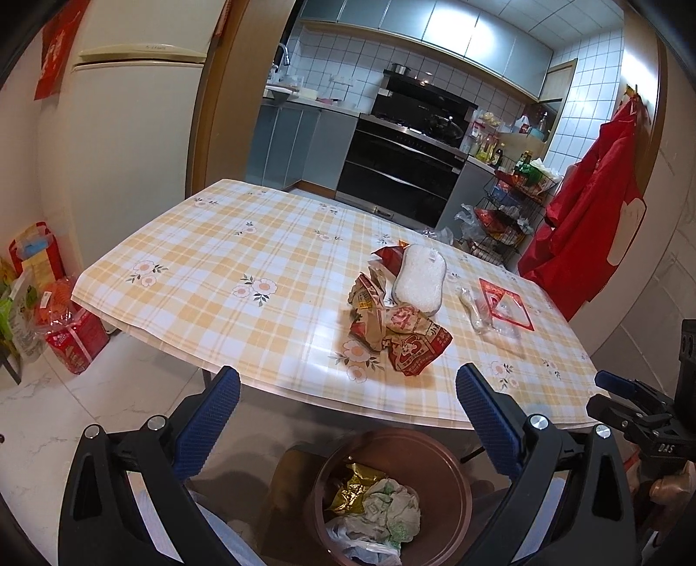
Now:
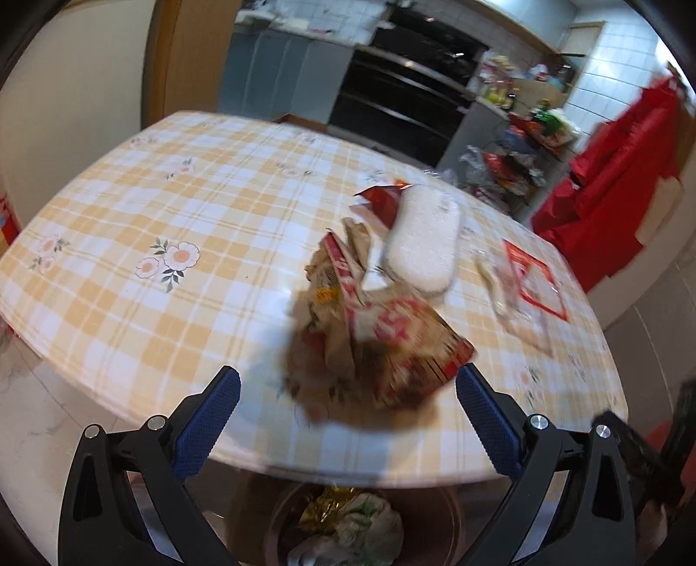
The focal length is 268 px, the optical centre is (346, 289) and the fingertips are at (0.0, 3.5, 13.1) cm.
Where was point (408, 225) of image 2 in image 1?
[408, 272]
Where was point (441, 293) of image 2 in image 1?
[432, 314]
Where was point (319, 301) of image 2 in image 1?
[361, 307]
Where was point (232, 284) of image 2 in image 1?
[301, 305]
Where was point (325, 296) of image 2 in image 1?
[364, 305]
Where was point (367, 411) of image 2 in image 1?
[389, 375]
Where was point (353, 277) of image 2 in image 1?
[378, 296]
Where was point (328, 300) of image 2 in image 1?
[366, 307]
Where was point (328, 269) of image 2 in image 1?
[364, 292]
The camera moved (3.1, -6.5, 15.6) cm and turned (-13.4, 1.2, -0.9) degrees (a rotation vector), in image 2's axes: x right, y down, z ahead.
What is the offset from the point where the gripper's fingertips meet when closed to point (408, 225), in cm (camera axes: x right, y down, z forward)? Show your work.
Same point in image 1: (408, 272)
Lens distortion: too large to triangulate
Depth by eye ≈ 30.9 cm
Right of the camera ≈ 7.5 cm
Down from the camera ≈ -7.6 cm
Offset = (right, down, depth) - fingertips = (7.5, -7.6, 30.9) - (0.0, 3.5, 13.1) = (7.5, -11.1, 17.8) cm
Between the fingers? no
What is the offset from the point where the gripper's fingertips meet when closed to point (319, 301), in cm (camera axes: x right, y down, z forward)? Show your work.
Same point in image 1: (361, 307)
Lens distortion: small
With the camera's turn undone = (361, 307) rotated by (13.4, -1.2, 0.9) degrees = (356, 244)
Disparity in y = 244 - 301 = -57 px
Pixels from centre = 244 - 289 = -45 px
Depth = (focal length · move down - pixels from centre · move ahead) / disparity = (268 · (-6.5) - (-45) · 15.6) / (-57) = (-1742 - (-702)) / (-57) = -1040 / (-57) = 18.2 cm
Right of the camera = (x - centre x) · depth / focal length = (319 - 346) · 18.2 / 268 = -1.8 cm
Down from the camera = (y - centre y) · depth / focal length = (301 - 289) · 18.2 / 268 = 0.8 cm
Offset = (right, down, depth) - fingertips = (-1.8, 0.8, 18.2) - (0.0, 3.5, 13.1) = (-1.8, -2.7, 5.1) cm
Between the fingers? no
